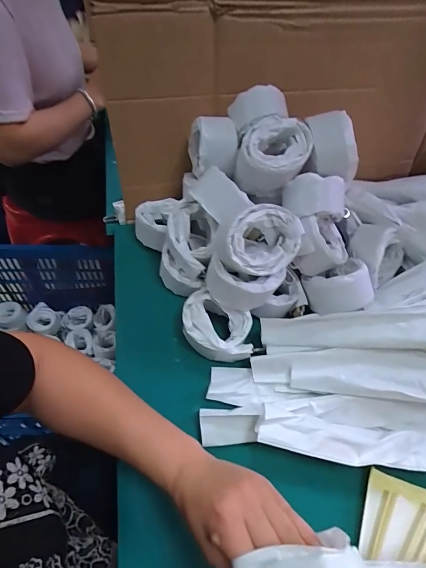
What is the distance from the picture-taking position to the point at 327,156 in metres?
0.478

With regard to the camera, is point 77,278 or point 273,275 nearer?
point 273,275

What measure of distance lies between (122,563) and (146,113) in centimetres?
56.8

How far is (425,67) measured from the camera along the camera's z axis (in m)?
0.598

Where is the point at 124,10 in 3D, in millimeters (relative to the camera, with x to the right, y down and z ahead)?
(-124, -384, 474)

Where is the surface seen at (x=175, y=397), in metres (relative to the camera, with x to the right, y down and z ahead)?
(-0.049, 0.149, 0.441)

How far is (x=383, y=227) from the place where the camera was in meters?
0.517

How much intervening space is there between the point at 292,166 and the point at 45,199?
2.487 ft

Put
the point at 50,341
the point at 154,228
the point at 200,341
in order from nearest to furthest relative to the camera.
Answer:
the point at 50,341 → the point at 200,341 → the point at 154,228

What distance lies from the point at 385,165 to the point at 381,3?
32.2 cm

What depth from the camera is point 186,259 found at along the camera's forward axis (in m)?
0.470

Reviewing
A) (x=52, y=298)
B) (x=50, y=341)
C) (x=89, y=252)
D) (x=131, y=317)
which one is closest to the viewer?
(x=50, y=341)

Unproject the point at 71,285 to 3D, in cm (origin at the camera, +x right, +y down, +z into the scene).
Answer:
(-50.1, 0.6, 119.8)

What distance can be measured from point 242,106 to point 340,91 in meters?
0.232

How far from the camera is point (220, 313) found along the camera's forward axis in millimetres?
506

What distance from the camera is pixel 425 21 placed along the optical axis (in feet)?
1.770

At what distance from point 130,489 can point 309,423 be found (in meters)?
0.225

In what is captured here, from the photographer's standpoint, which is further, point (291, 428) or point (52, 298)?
point (52, 298)

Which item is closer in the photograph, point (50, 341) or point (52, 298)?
point (50, 341)

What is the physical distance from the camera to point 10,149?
2.269 ft

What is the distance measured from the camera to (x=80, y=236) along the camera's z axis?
41.24 inches

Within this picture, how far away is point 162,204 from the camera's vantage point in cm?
59.2

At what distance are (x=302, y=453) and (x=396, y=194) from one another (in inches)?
20.27
